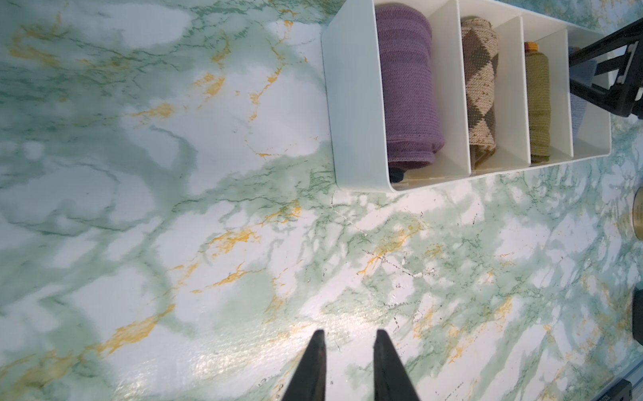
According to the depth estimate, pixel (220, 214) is 18.0 cm from the camera.
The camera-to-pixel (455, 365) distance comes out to 26.6 cm.
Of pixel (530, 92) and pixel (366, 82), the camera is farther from pixel (530, 92).
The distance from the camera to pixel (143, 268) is 16.6 cm.
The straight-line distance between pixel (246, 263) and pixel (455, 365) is 23.4 cm.
